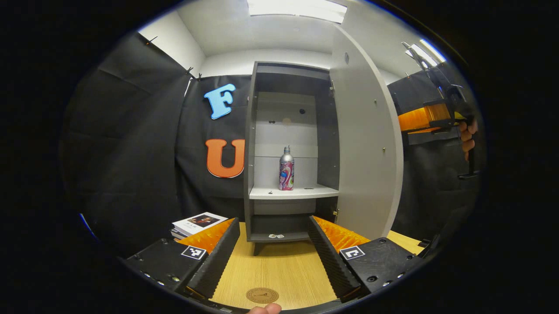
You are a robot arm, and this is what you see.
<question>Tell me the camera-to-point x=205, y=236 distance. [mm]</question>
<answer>95 millimetres</answer>
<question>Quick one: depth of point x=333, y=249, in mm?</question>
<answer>78 millimetres</answer>
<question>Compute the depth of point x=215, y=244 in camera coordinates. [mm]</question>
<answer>85 millimetres</answer>
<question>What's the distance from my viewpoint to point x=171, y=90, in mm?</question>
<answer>629 millimetres</answer>
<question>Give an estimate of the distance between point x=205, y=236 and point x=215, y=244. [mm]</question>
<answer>18 millimetres</answer>
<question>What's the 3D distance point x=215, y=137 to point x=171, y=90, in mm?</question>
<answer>528 millimetres</answer>
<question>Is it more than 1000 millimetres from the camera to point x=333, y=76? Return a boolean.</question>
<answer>False</answer>
